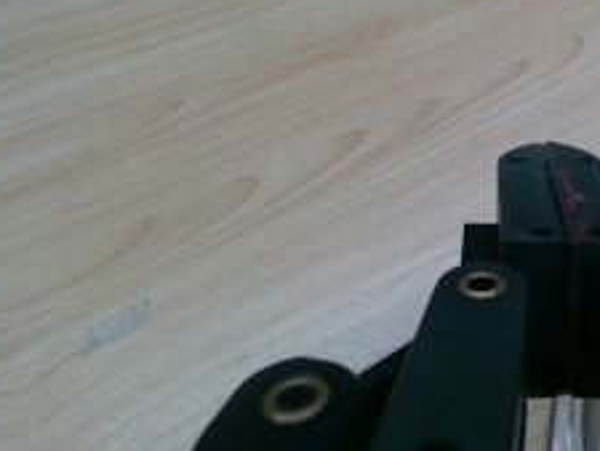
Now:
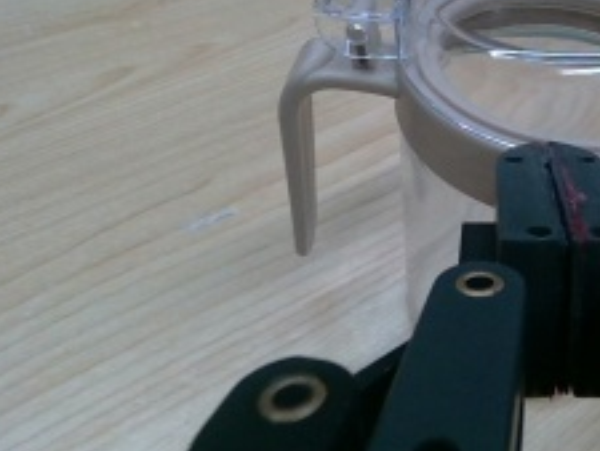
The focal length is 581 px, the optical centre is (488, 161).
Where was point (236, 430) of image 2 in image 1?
on the gripper
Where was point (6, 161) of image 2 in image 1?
[264, 257]
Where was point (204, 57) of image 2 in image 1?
[435, 118]
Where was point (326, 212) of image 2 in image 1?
hidden
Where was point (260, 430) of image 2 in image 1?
on the gripper
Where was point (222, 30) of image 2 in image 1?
[450, 78]
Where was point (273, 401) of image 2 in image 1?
on the gripper
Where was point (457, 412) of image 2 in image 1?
on the gripper
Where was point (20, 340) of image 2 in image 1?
out of view
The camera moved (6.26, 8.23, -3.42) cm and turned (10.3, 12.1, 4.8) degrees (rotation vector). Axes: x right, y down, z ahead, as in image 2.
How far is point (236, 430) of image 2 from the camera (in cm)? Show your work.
Match in image 1: it moves with the camera, so can't triangulate
Estimated depth: about 5.2 cm
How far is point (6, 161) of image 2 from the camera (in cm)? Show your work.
Match in image 1: (264, 257)
Lens distortion: too large to triangulate
Estimated depth: about 22.2 cm
